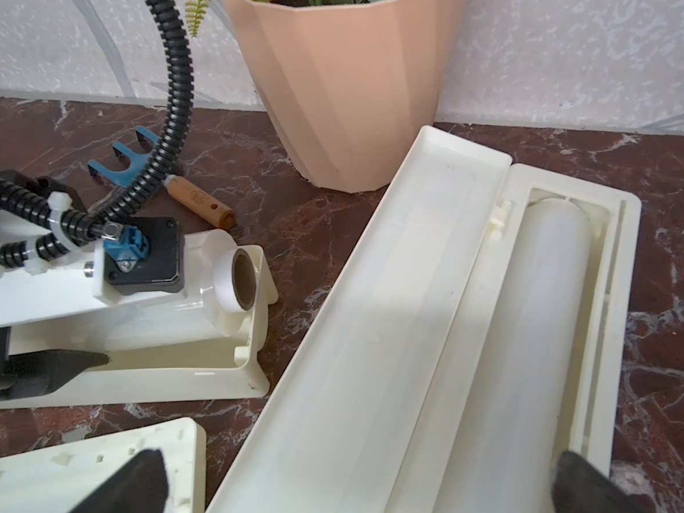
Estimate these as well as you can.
Query: How much left-right adjustment before the fingers are lined up with the plant pot @ column 349, row 65?
Result: To line the gripper up with the plant pot @ column 349, row 65, it needs to move 0.006 m left.
Query: Which direction along the image's vertical axis must the gripper shift to point at the plant pot @ column 349, row 65?
Result: To face the plant pot @ column 349, row 65 head-on, the arm should shift in its camera frame up.
Query: How far ahead of the fingertips, along the approach axis, is the plant pot @ column 349, row 65?
Result: Looking down the gripper's axis, the fingertips are behind the plant pot @ column 349, row 65 by 0.232 m.
